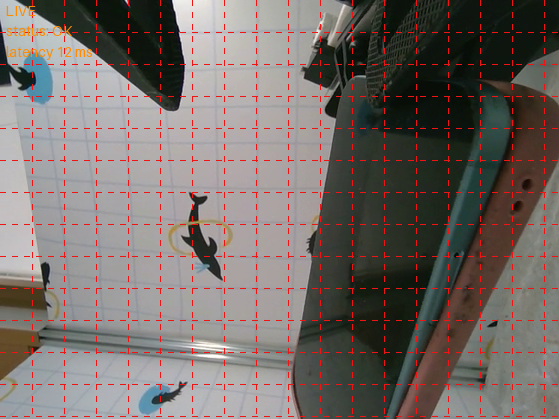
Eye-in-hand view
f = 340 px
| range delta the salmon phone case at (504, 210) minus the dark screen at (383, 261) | -3 cm. |
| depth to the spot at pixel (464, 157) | 7 cm. |
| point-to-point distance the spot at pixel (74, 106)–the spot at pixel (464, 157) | 77 cm. |
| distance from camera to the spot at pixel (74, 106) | 67 cm. |
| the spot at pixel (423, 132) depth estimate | 9 cm. |
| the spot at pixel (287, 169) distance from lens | 64 cm. |
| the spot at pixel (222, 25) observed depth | 60 cm. |
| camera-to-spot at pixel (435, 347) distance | 8 cm. |
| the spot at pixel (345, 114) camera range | 14 cm. |
